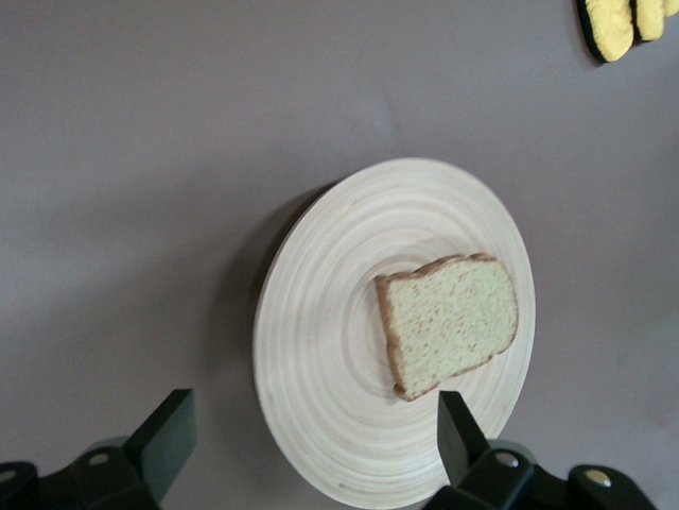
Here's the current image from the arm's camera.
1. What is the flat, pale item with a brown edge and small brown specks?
A slice of bread
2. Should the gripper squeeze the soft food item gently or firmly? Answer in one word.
Gently
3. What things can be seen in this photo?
There is a slice of bread on a round whitish plate, part of a yellow and black object, and two dark gripper fingers on a grey surface.
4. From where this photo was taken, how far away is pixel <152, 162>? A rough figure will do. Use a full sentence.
In camera coordinates, pixel <152, 162> has a depth of 0.28 meters.
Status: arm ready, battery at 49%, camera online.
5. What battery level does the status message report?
The status message reports a battery level of 49%.
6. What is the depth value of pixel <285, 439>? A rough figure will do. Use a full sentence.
The distance from the camera to pixel <285, 439> is 0.30 meters.
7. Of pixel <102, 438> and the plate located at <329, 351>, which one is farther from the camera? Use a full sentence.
Of the plate located at <329, 351> and pixel <102, 438>, the camera is farther from the plate located at <329, 351>.
